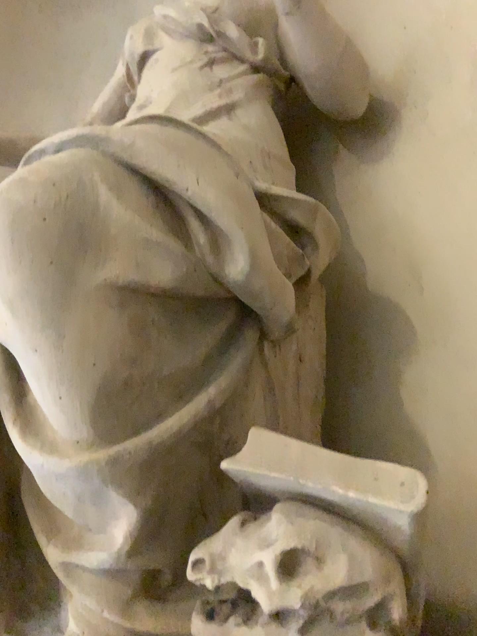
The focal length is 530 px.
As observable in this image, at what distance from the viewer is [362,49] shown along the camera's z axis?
2.22 metres

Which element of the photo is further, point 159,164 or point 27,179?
point 159,164

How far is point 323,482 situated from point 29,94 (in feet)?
9.63

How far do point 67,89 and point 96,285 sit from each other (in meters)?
2.50

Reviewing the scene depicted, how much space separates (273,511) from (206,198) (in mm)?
644

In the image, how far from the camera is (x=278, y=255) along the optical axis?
4.54 feet

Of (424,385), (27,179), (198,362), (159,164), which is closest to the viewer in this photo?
(27,179)

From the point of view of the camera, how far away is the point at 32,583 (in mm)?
1248

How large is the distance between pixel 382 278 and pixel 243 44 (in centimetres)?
96

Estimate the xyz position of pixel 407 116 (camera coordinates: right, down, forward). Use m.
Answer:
(0.61, -0.72, 1.91)

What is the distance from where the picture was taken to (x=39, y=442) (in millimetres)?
1086

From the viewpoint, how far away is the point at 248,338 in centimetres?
131

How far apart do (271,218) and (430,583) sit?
1.10 m

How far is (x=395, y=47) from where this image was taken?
2.04 meters

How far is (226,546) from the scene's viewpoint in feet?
3.33

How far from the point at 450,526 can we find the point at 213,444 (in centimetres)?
72

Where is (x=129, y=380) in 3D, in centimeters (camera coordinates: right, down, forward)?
(-22, 13, 106)

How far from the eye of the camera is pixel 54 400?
3.37ft

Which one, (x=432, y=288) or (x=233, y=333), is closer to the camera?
(x=233, y=333)

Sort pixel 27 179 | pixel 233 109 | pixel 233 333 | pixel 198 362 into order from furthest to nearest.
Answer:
pixel 233 109
pixel 233 333
pixel 198 362
pixel 27 179

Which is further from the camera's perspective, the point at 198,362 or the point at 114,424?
the point at 198,362

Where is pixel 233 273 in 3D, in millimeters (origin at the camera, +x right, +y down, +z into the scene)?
(-13, -93, 1144)

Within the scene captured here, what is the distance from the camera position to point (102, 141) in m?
1.11
